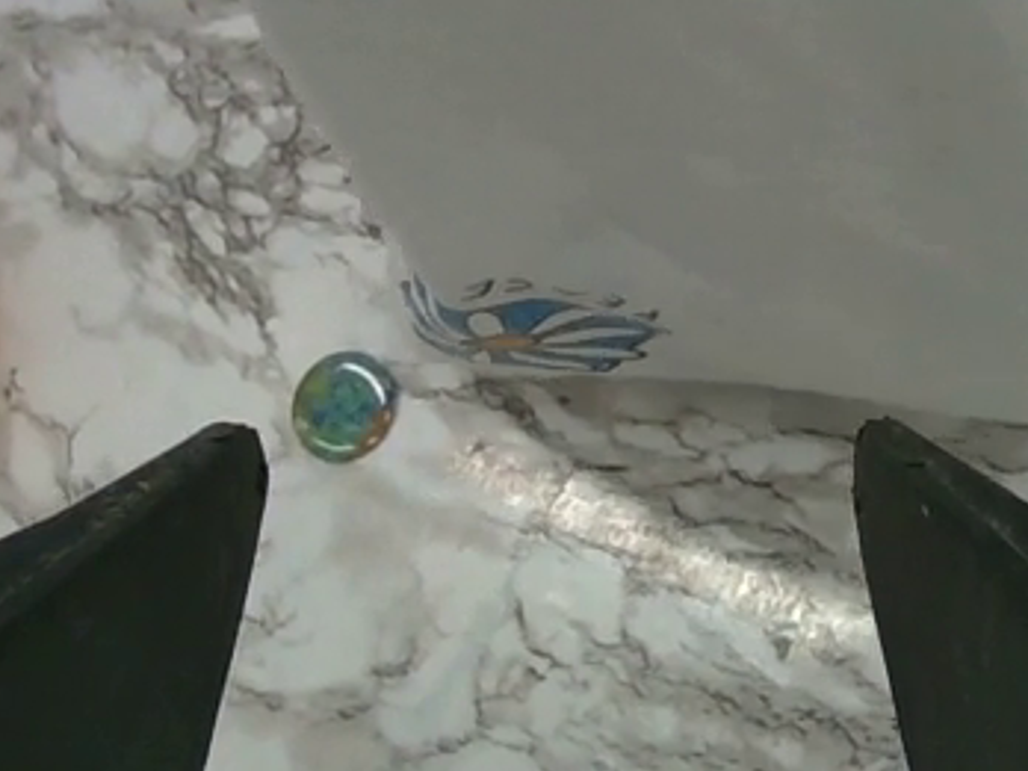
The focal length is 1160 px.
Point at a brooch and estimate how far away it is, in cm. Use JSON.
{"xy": [350, 409], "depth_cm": 44.9}
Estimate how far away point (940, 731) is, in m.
0.113
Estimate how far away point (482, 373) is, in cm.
44.4
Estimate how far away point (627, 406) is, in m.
0.419
